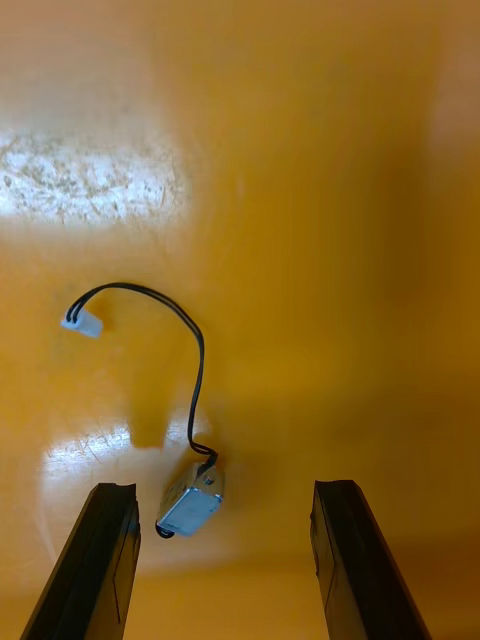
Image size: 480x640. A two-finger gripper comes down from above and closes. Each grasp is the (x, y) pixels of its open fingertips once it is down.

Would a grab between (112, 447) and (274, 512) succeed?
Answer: Yes

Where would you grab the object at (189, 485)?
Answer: [[137, 472], [234, 519]]

